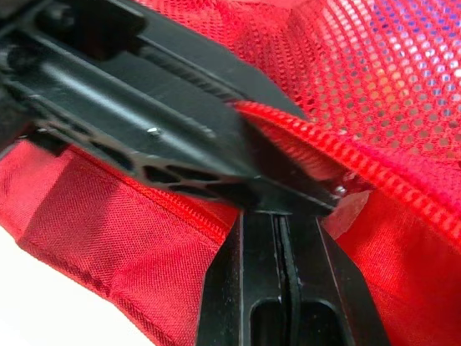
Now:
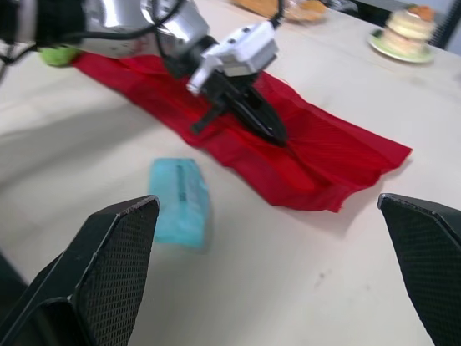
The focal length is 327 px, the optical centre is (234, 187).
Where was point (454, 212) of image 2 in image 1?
on the gripper
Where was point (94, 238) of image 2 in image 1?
on the gripper
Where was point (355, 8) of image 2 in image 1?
out of view
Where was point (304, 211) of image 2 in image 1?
out of view
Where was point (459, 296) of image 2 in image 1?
on the gripper
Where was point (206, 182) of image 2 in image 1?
out of view
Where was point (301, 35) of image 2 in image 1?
out of view
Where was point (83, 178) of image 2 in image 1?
out of view
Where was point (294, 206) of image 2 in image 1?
out of view
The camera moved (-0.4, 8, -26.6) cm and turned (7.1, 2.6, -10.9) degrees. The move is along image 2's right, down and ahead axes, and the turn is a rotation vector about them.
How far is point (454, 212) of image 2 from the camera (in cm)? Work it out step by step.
Match in image 1: it moves with the camera, so can't triangulate
Estimated depth ≈ 7.6 cm
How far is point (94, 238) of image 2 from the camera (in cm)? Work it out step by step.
Match in image 1: it moves with the camera, so can't triangulate
Estimated depth ≈ 6.8 cm
